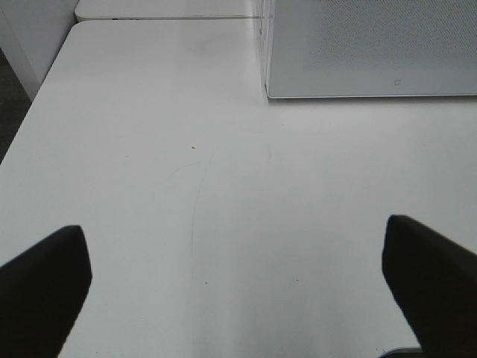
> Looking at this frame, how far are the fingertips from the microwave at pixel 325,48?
roughly 396 mm
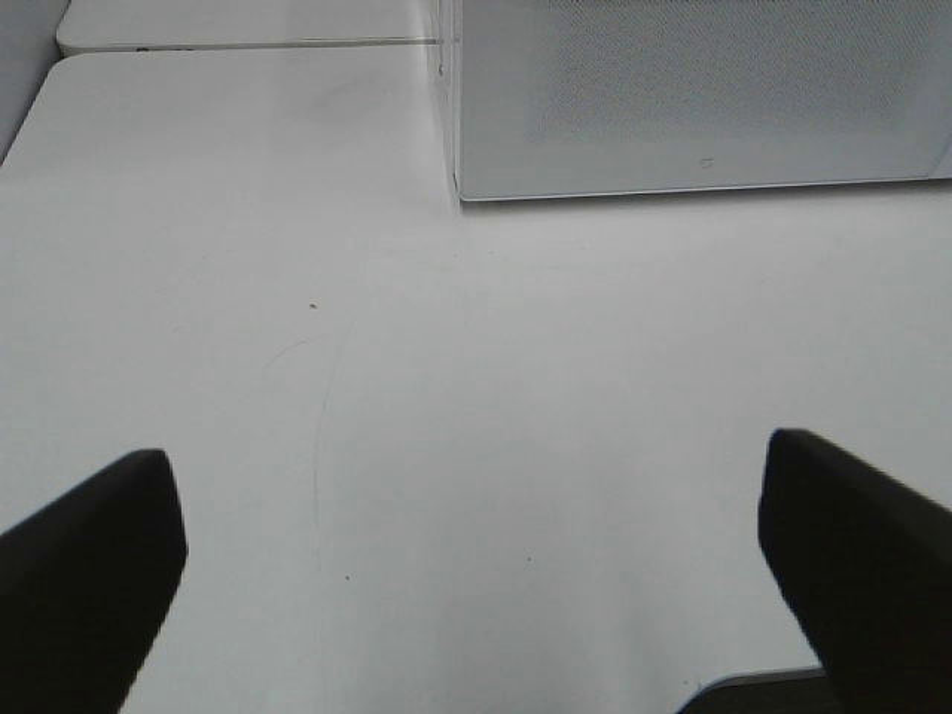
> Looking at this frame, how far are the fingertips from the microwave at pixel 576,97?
roughly 393 mm
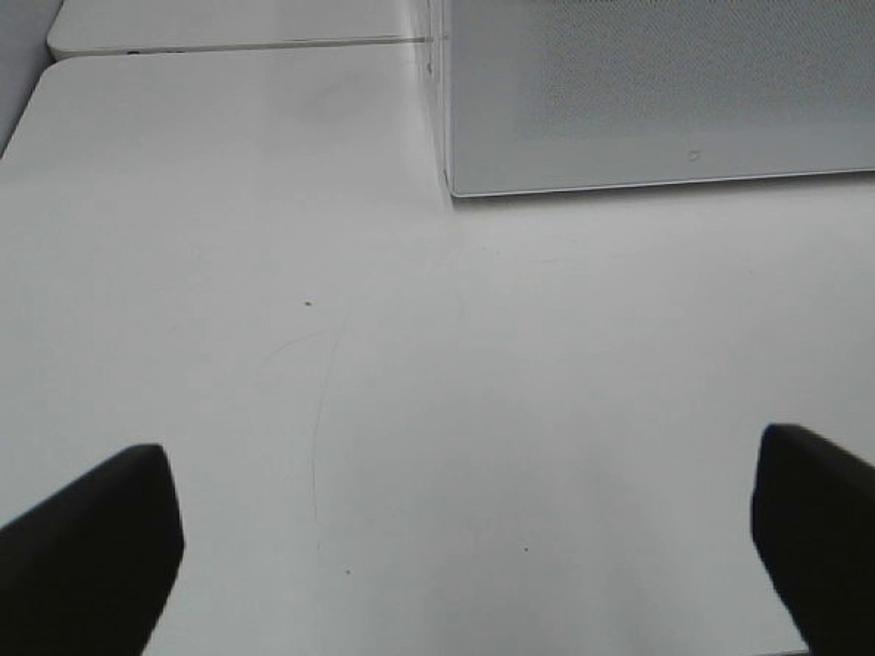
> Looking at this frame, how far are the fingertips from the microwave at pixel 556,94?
roughly 392 mm
